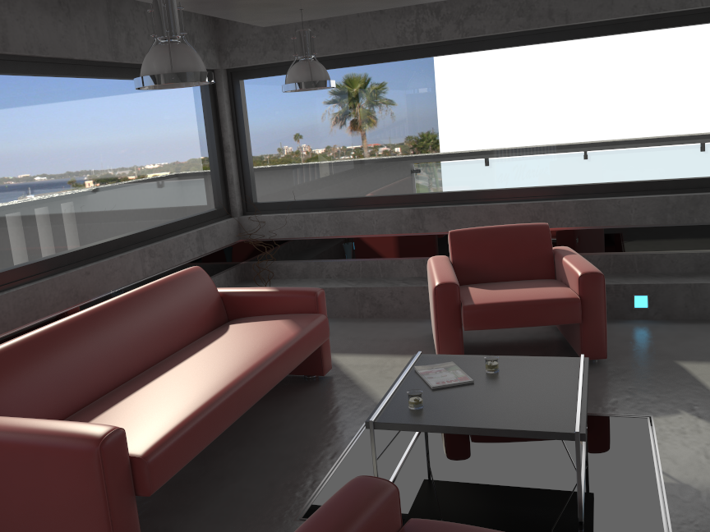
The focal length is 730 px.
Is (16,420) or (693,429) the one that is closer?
(16,420)

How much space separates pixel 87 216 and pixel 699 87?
506 centimetres

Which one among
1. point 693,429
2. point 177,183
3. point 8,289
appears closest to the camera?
point 693,429

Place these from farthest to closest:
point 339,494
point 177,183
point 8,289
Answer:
point 177,183
point 8,289
point 339,494

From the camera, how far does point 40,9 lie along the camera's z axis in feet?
15.9

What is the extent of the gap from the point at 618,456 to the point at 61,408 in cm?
288

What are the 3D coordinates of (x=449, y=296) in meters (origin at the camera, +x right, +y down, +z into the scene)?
(0.66, 0.21, 5.09)

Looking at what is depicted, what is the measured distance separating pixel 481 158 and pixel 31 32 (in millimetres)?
3926

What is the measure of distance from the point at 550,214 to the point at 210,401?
394 cm

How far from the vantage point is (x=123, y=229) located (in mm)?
5913

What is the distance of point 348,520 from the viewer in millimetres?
2166

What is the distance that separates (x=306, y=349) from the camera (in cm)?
474

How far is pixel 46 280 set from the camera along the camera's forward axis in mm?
4871

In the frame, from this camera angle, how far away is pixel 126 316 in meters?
4.39

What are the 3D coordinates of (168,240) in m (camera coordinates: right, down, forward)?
(-1.62, -0.22, 6.26)

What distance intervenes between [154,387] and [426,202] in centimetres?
373

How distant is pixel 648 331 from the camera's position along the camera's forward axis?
5762 millimetres

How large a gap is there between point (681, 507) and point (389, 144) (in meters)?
4.48

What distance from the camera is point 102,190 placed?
223 inches

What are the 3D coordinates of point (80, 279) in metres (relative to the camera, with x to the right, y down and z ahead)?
(-1.97, 0.10, 5.20)

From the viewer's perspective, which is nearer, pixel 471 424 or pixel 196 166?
pixel 471 424

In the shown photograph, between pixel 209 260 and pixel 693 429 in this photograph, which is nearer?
pixel 693 429

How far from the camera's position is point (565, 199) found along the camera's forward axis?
6.54 m
